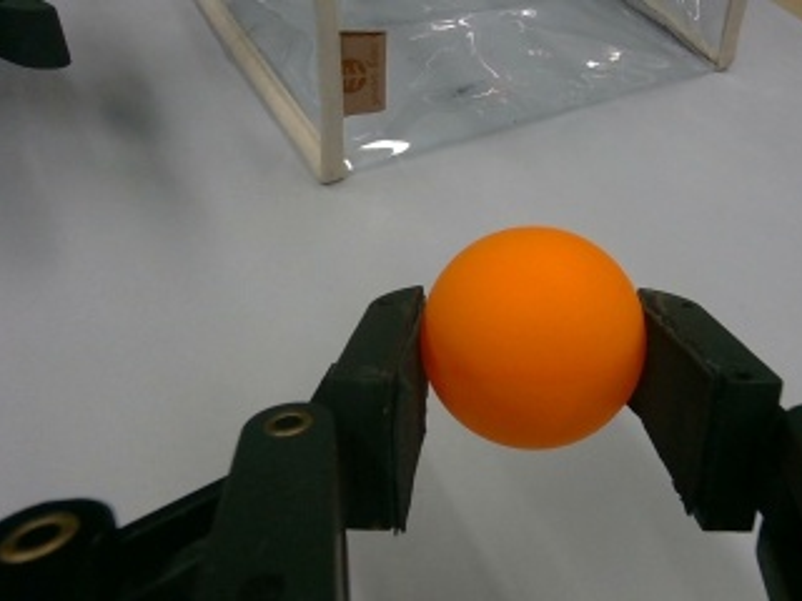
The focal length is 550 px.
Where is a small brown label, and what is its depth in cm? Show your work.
Location: (362, 43)
Edges: (342, 72), (384, 72)
Span in the image = 384 - 342 = 42 px
True span ≈ 1.5 cm
Depth = focal length × true span / span in the image = 550 × 1.5 / 42 = 19.6 cm
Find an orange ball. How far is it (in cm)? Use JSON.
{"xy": [532, 336], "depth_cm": 7.1}
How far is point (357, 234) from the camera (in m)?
0.209
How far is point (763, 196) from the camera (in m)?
0.253
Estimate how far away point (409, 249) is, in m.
0.207
